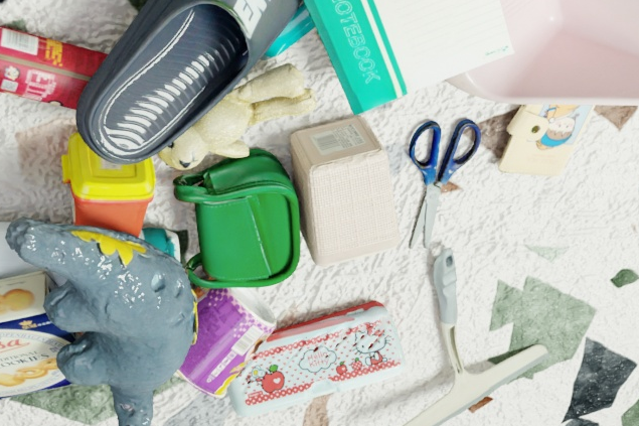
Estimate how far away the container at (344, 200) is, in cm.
89.8
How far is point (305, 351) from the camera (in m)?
0.99
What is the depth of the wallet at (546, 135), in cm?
94.3
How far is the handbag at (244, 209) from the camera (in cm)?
90.9
